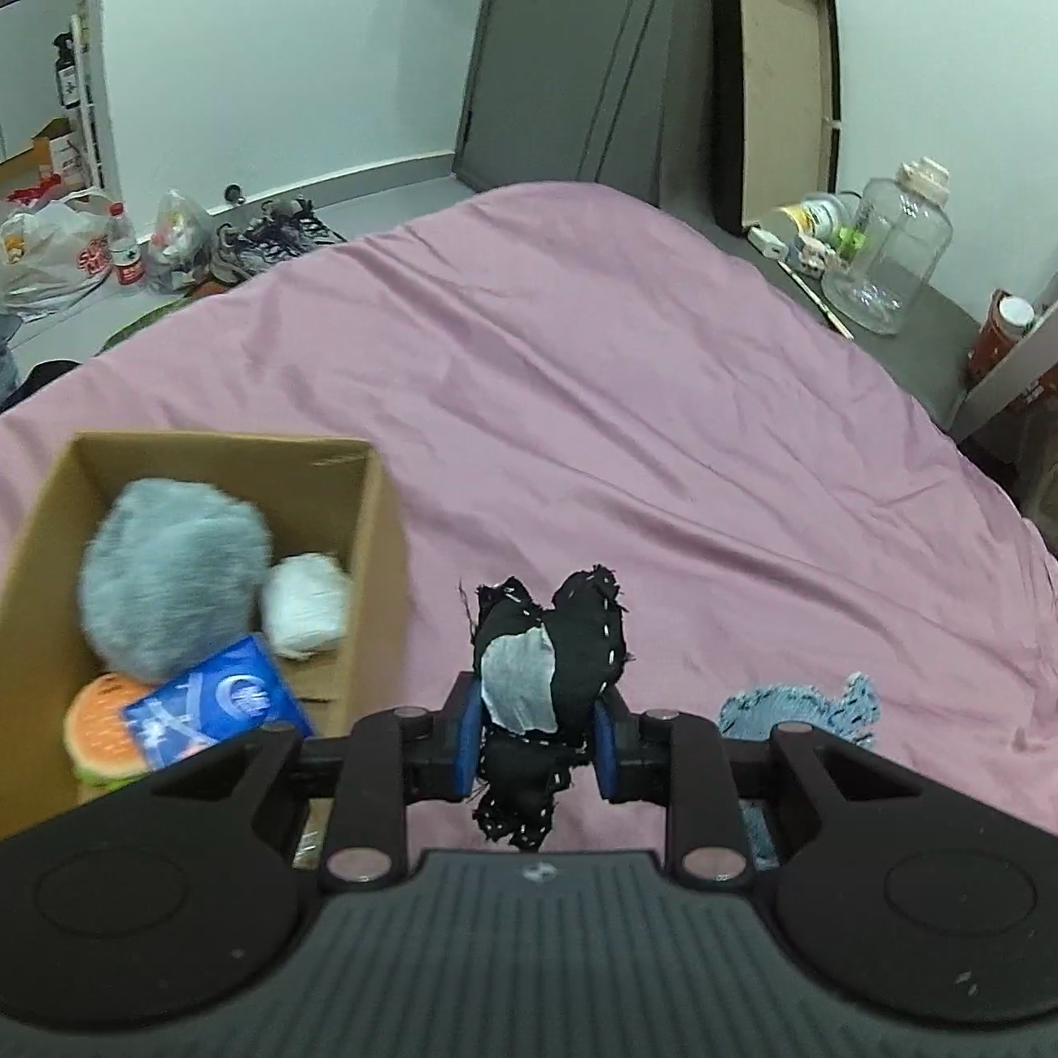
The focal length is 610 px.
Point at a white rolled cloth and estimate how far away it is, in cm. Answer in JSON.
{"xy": [304, 603], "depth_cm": 24.9}
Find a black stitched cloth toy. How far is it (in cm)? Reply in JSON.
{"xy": [553, 652], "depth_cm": 13.0}
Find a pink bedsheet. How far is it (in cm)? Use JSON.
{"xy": [626, 391], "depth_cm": 39.9}
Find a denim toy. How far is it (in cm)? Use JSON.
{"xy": [805, 705], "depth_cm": 17.6}
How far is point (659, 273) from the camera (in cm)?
48.9
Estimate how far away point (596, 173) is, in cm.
116.4
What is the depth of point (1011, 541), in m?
0.385
